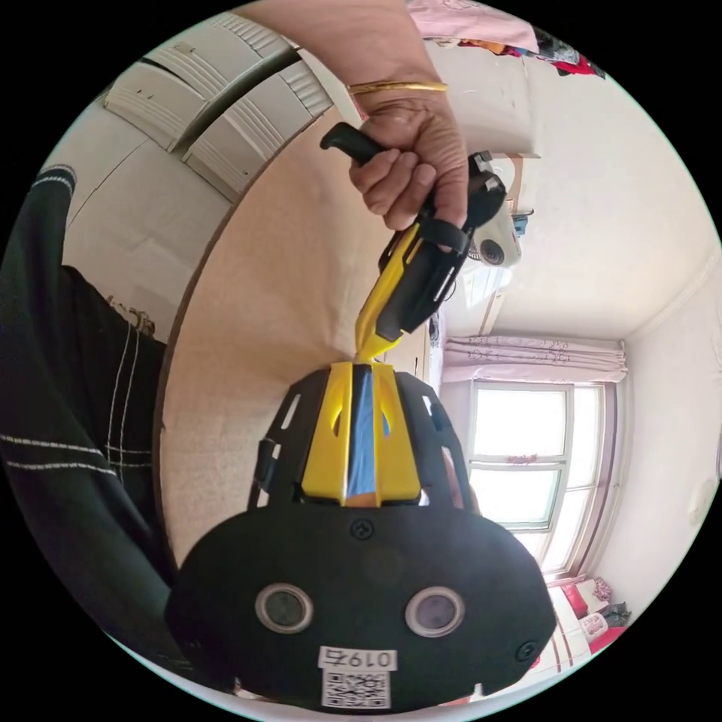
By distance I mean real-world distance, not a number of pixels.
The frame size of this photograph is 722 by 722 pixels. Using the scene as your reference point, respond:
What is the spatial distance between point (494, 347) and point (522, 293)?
1521 millimetres

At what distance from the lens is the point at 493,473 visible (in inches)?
160.24

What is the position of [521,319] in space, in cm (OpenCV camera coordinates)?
(331.9, -101.9, 367.5)

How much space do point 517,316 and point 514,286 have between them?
1058 mm

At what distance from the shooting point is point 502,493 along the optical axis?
386.4 centimetres

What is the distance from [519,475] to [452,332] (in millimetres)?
3768

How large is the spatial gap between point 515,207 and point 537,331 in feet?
12.27

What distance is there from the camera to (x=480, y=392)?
4.63 m

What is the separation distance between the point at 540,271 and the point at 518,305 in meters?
1.04

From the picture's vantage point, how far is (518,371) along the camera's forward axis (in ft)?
13.00

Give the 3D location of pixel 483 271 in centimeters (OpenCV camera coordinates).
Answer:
(158.3, -126.6, 238.6)

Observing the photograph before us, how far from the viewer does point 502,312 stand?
3.60 meters

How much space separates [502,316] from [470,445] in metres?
2.90

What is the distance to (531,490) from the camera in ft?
11.84

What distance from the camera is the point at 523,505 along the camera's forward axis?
3.57m

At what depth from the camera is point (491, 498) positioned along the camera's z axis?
3922 mm

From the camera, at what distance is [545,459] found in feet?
12.02

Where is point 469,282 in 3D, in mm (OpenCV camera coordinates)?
(1507, -1210, 2659)
